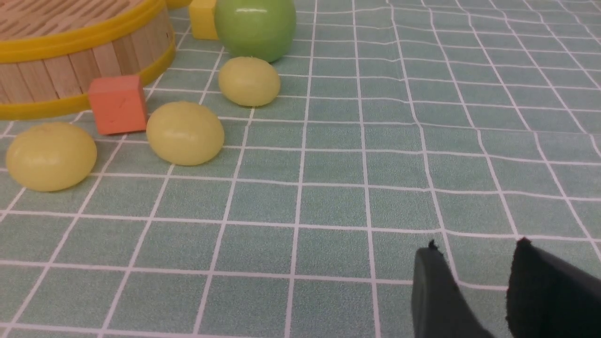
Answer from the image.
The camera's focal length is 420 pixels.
(1) Which has the larger depth value, the surface at <270, 54> or the surface at <344, 148>?
Solution: the surface at <270, 54>
(2) How far off is the surface at <507, 132> from whoever took this picture? Answer in inches.
Solution: 14.2 inches
(3) How far off is the surface at <574, 187> from whoever took this picture? Answer in inches.
Solution: 12.2 inches
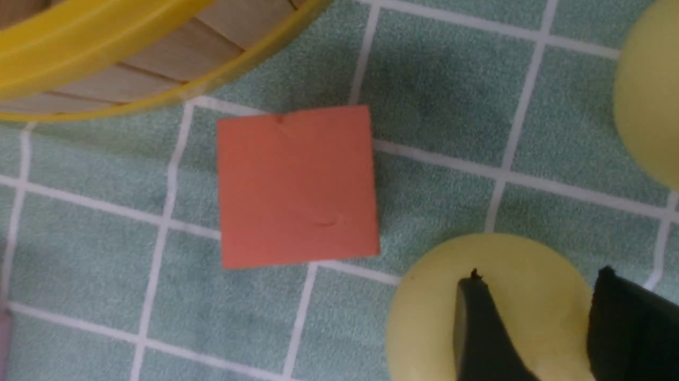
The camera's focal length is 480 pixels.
(4) How far off is the surface at <363, 201> from whoever took this picture? Answer in inches.
Solution: 4.8 inches
(5) How far off is the surface at <161, 291> from whoever took this picture? Answer in inches.
Solution: 6.4 inches
